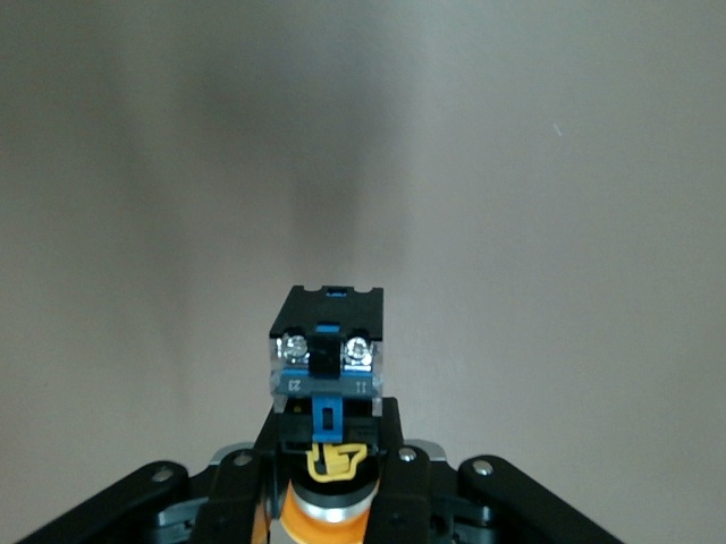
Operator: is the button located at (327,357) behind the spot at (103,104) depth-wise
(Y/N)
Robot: N.
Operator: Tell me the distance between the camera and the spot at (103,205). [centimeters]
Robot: 30.8 cm.
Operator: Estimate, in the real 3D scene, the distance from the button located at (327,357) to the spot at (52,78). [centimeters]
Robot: My estimate is 31.8 cm.
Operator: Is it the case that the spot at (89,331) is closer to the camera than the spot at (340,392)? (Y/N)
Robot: N.
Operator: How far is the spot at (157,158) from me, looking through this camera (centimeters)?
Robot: Roughly 30.7 cm.
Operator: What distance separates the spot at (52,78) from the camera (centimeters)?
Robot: Close to 30.5 cm.
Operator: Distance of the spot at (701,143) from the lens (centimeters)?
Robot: Somewhere near 30.5 cm.
